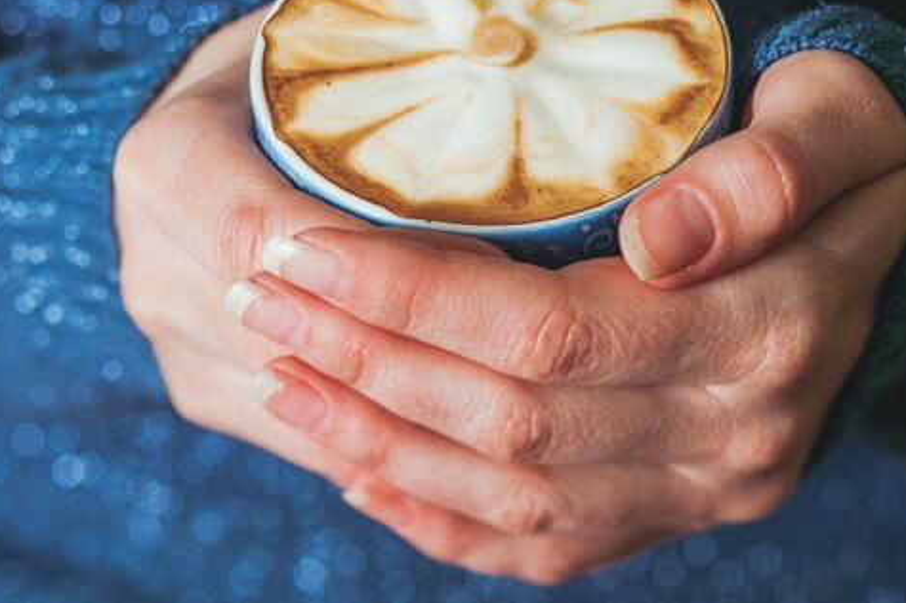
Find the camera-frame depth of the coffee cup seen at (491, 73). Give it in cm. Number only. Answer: 39.1
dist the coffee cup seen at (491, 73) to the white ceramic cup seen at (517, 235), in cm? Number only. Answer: 3.8
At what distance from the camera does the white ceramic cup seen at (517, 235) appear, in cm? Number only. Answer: 37.1
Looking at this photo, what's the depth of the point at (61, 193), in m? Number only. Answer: 0.484
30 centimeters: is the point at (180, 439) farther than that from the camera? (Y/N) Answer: Y.
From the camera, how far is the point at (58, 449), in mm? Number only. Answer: 571
